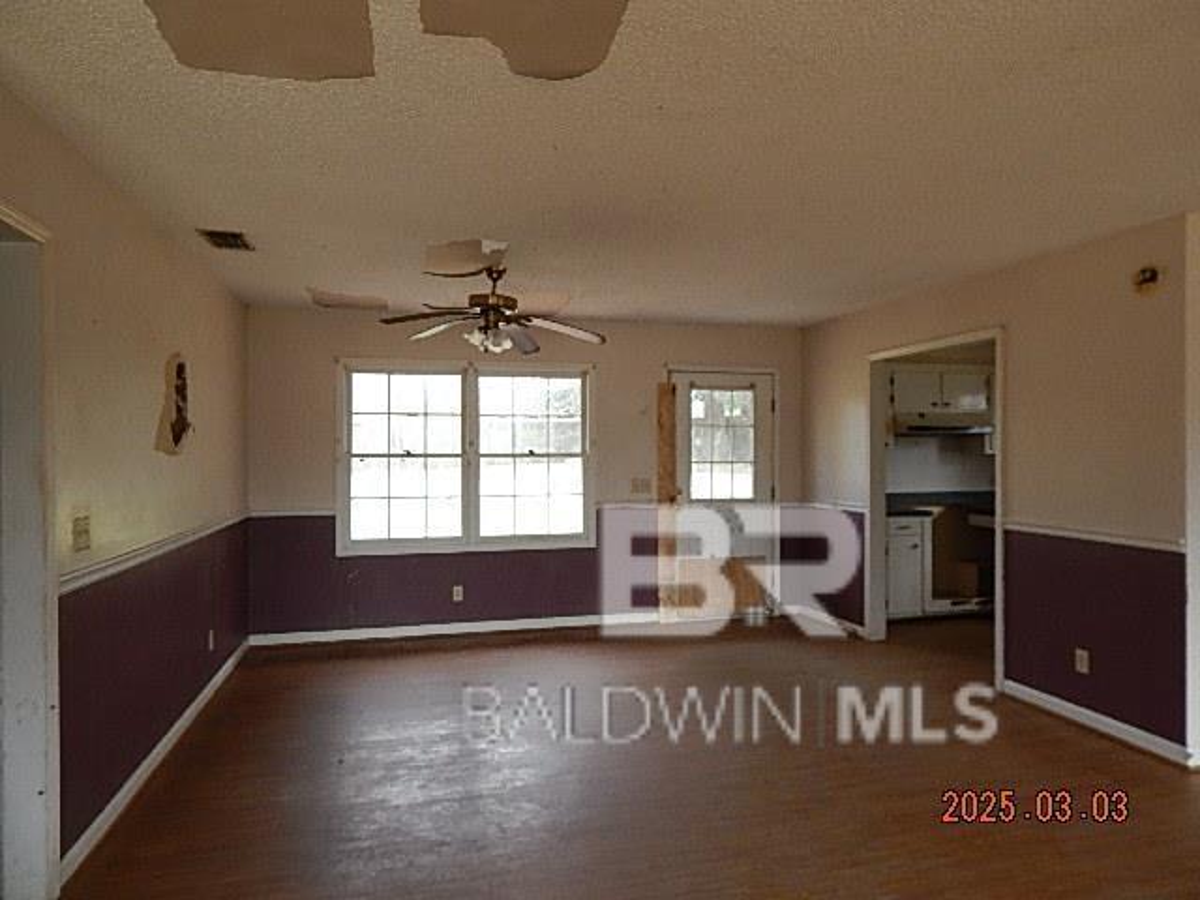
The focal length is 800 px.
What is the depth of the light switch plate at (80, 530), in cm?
271.1
